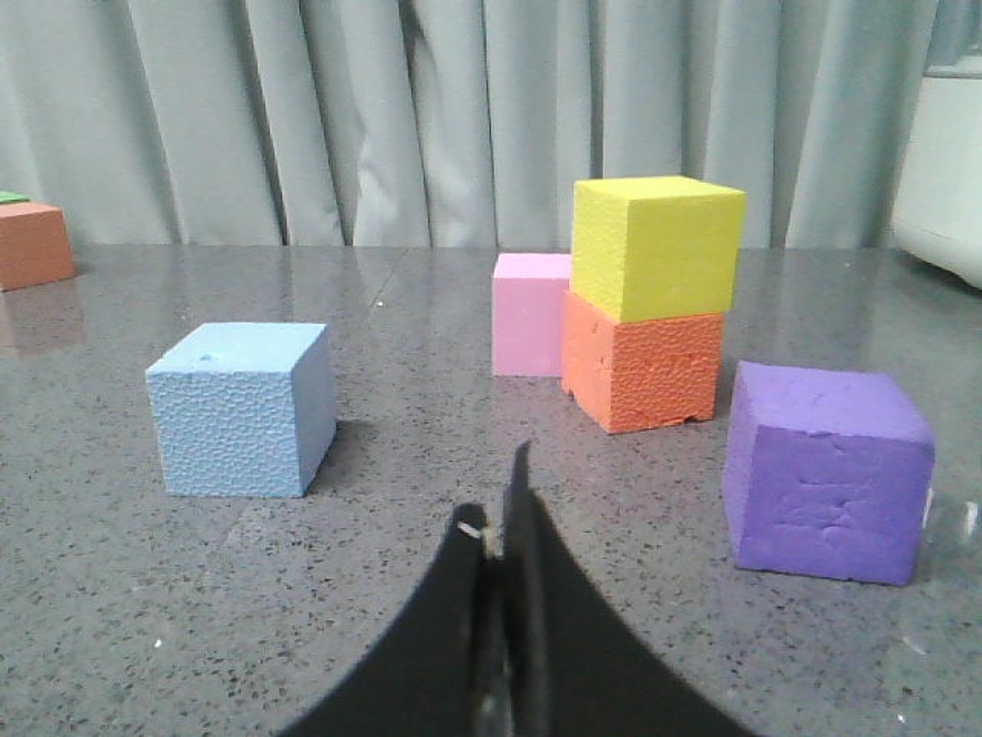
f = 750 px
Operator: how far forward must the claw go to be level with the blue block
I need it in cm. Tell me briefly.
Robot: Estimated 18.7 cm.
Operator: camera to the purple cube @ (830,449) distance pls
I need it in cm. Tell me briefly.
Robot: Close to 25.7 cm.
Operator: If I wanted my jaws lined up with the blue block, how far would I slide sideways? I need it in cm. Tell me briefly.
Robot: It's 10.5 cm to the left.
